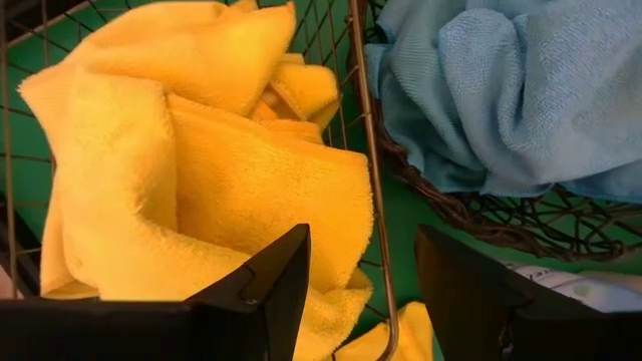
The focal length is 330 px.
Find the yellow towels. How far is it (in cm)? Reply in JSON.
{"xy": [201, 171], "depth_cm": 15.3}
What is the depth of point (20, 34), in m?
0.276
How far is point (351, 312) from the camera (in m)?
0.177
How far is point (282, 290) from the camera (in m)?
0.070
